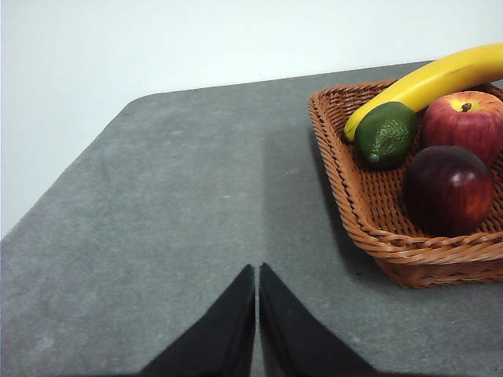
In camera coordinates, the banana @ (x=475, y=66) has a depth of 36.0 centimetres.
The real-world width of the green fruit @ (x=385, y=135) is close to 5.3 centimetres.
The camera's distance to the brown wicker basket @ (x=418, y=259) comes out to 20.0 centimetres.
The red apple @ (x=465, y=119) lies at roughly 29.9 centimetres from the camera.
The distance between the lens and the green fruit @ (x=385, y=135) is 33.5 centimetres.
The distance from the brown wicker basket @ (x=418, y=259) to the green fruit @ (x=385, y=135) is 16.5 centimetres.
